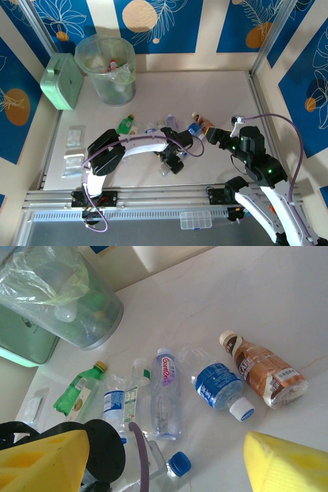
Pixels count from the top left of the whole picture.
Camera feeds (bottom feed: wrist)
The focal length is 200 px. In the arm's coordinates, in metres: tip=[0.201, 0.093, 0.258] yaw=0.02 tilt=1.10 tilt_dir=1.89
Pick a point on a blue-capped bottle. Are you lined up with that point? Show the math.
Blue-capped bottle: pixel (177, 464)
Spot straight below the gripper: (253, 474)
Error right in the image ≈ -0.102 m
Error up in the image ≈ 0.015 m
Image right, in the arm's axes = (cos(yaw), sin(yaw)) = (cos(0.02), sin(0.02)) = (1.000, 0.020)
Image up, in the arm's axes = (-sin(yaw), cos(yaw)) = (-0.020, 1.000)
Move = error right × image right + error up × image up = -0.102 × (1.000, 0.020) + 0.015 × (-0.020, 1.000) = (-0.102, 0.013) m
New position = tip + move = (0.201, 0.093) + (-0.102, 0.013) = (0.099, 0.106) m
Distance to move = √((-0.102)² + 0.013²) = 0.103 m
Lined up (within 0.02 m)? 0.103 ≥ 0.02, so no
